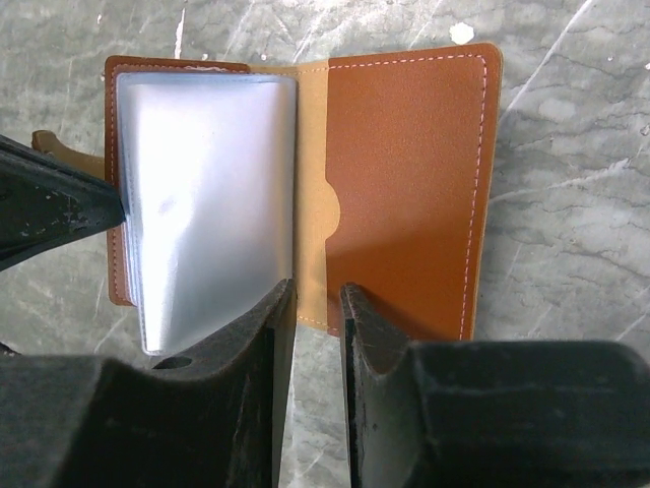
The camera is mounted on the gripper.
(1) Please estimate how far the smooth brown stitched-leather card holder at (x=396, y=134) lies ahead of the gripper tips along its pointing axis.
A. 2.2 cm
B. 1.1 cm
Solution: A. 2.2 cm
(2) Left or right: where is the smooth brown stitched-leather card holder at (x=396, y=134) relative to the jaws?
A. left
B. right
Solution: B. right
